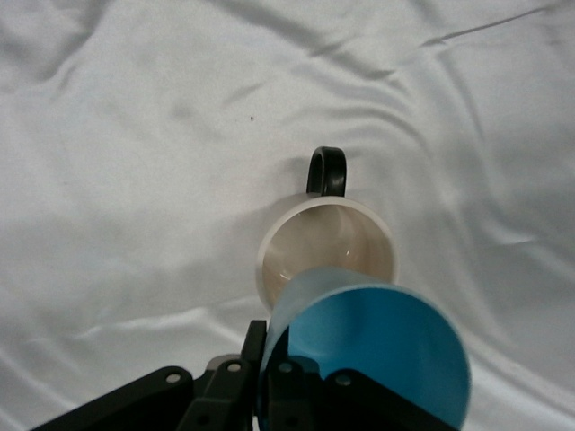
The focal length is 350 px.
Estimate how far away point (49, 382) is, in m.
0.30
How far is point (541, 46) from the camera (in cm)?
30.0
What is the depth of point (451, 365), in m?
0.14
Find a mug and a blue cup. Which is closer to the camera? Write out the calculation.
Mug: at (318, 242), depth ~ 30.2 cm
Blue cup: at (377, 359), depth ~ 18.0 cm
Depths: 18.0 < 30.2
Closer: blue cup
